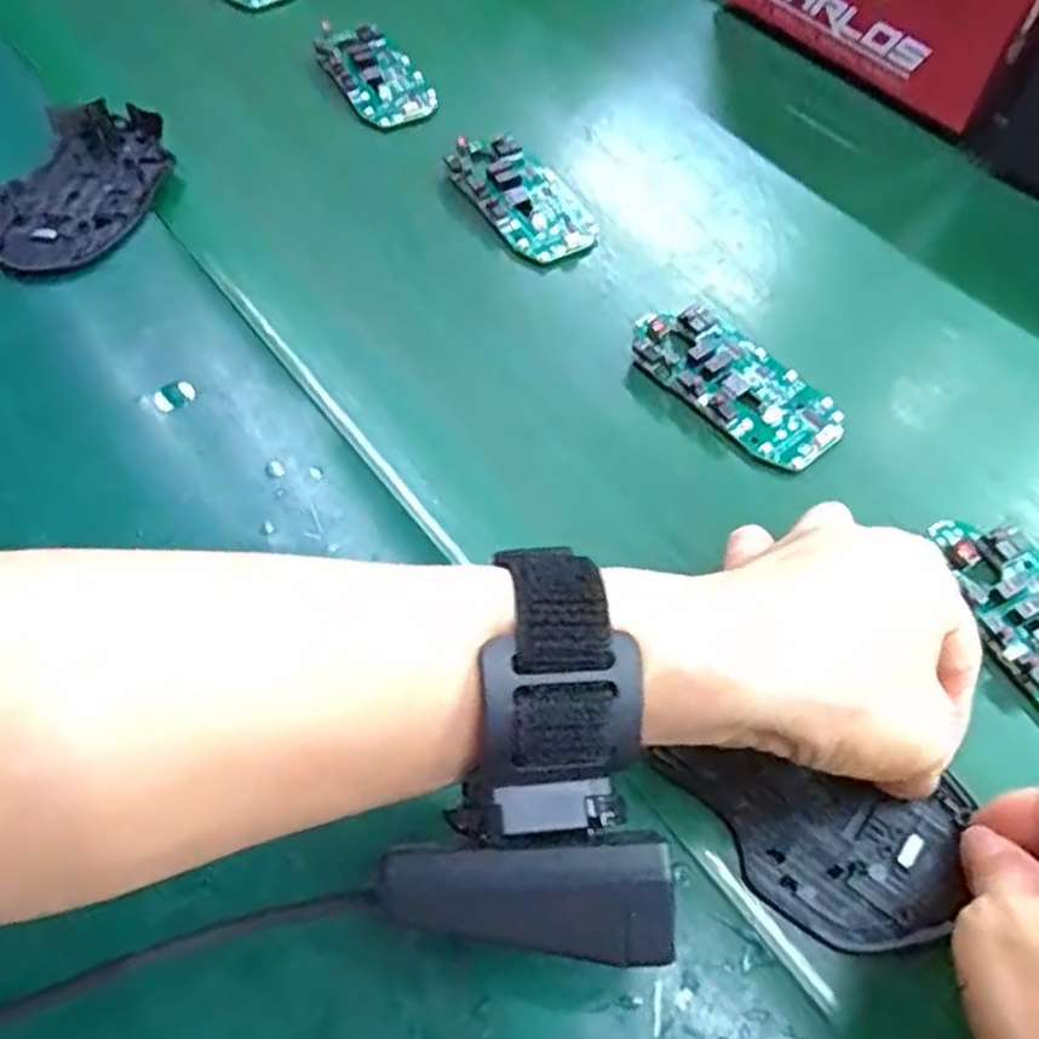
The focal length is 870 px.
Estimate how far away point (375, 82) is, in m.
0.474
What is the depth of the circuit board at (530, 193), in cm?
42.8
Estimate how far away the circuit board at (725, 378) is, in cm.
36.4
